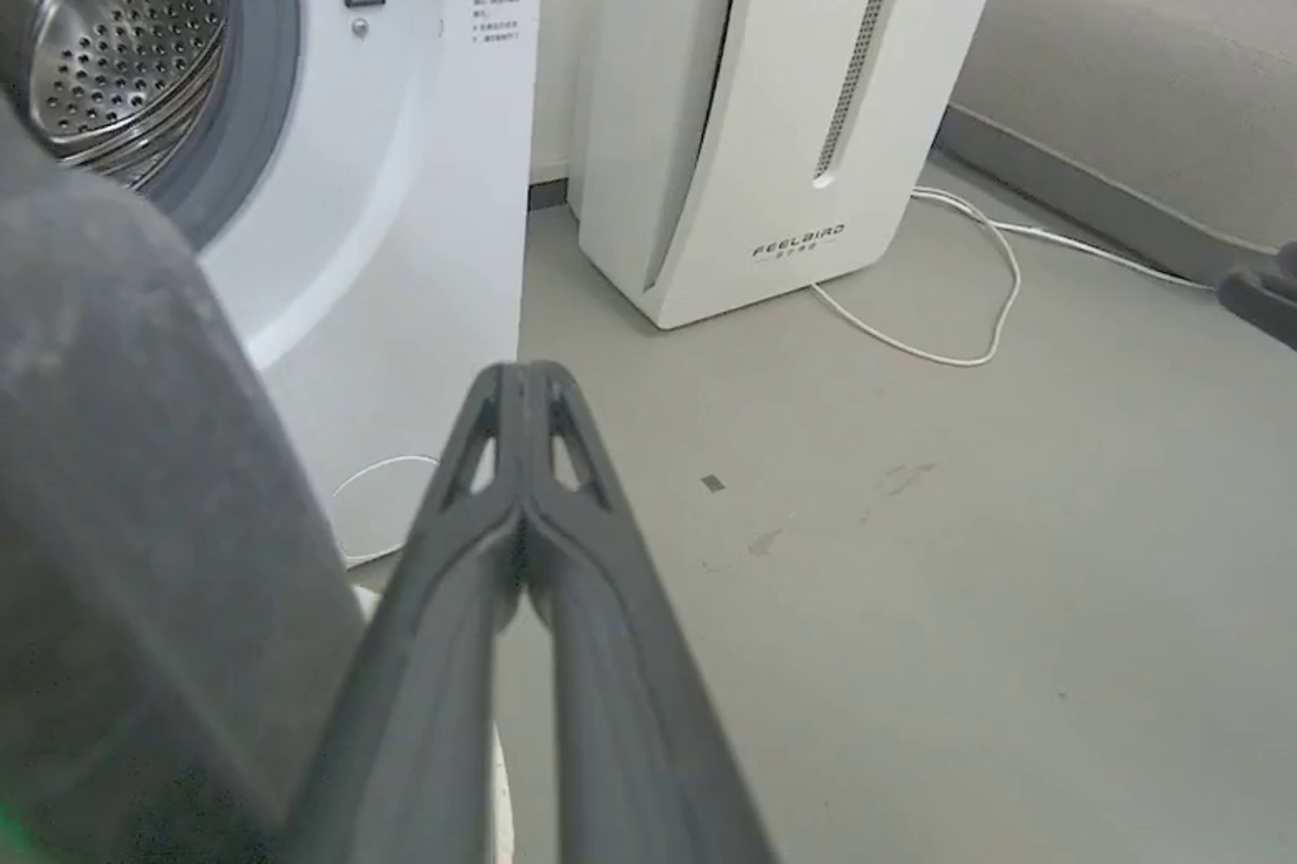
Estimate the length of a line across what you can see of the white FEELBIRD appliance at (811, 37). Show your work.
Physical size ≈ 41.0 cm
Edge pixels: (599, 1), (960, 63)
Size in pixels = √((960 - 599)² + (63 - 1)²) = 366 px
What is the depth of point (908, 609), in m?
0.707
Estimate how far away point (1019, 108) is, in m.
1.253
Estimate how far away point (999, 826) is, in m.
0.565
